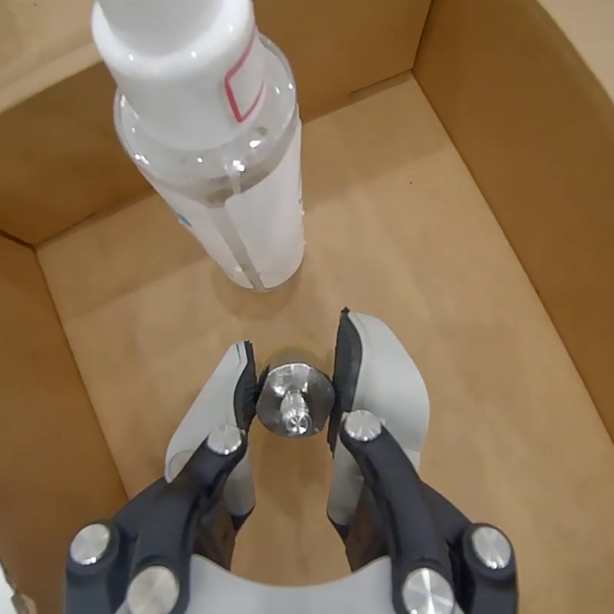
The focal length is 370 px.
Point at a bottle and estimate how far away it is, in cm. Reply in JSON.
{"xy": [211, 129], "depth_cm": 7.0}
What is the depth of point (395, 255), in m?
0.162
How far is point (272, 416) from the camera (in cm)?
11.2
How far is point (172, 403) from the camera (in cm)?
16.0
